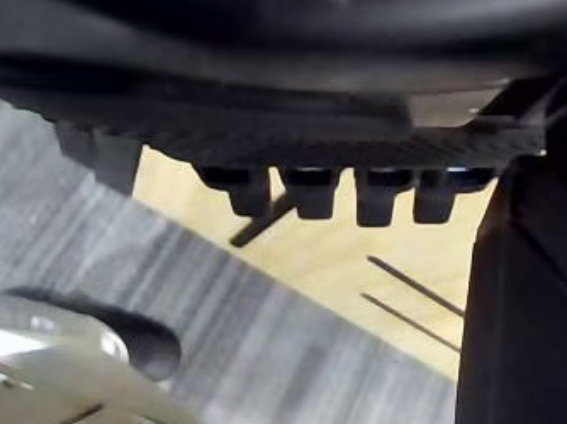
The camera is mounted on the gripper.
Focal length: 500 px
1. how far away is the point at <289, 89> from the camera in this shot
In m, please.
0.056 m.
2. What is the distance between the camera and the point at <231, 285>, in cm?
57.3 cm.
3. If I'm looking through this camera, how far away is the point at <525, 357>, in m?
0.059 m.
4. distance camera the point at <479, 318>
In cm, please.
7.0 cm.
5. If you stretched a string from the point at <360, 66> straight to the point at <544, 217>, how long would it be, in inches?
1.2 in.
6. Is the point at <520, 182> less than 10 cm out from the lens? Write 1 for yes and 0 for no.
1
